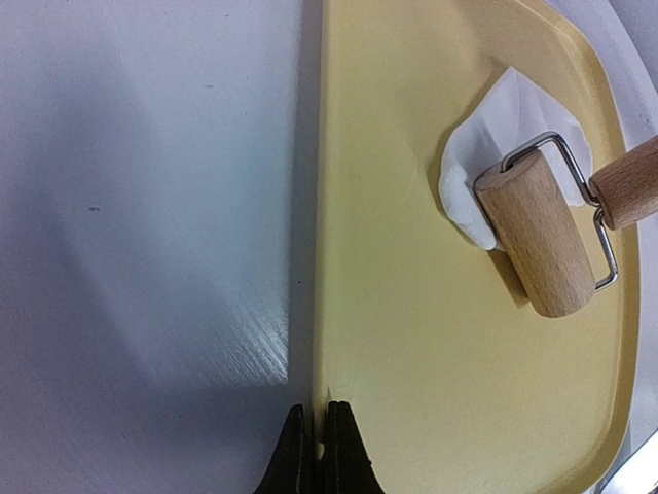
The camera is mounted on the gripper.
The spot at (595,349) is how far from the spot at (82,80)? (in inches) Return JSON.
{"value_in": 10.4}

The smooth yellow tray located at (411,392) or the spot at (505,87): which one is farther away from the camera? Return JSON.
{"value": "spot at (505,87)"}

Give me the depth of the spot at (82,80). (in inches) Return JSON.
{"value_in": 3.3}

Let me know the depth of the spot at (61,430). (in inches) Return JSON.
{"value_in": 2.9}

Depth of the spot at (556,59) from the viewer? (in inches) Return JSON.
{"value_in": 6.6}

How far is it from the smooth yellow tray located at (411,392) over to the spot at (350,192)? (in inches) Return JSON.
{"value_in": 2.8}

